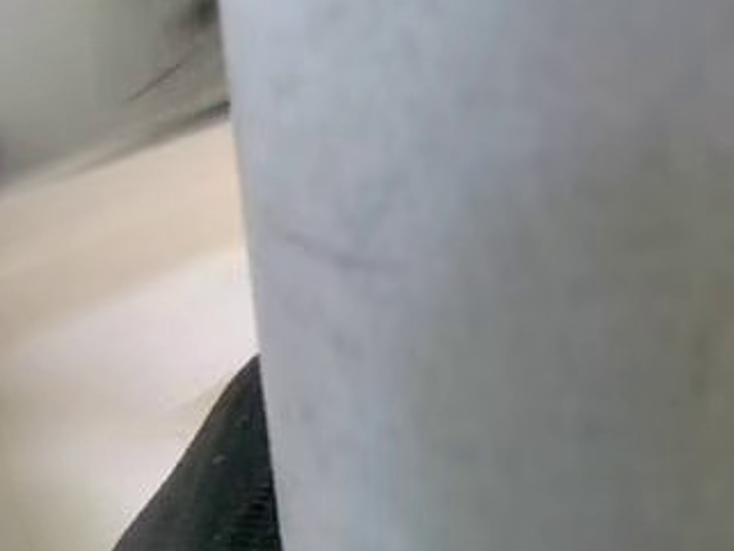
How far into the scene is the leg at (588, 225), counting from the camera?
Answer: 0.05 metres
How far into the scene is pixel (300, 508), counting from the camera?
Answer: 0.06 metres
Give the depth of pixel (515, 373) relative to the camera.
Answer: 0.06 metres
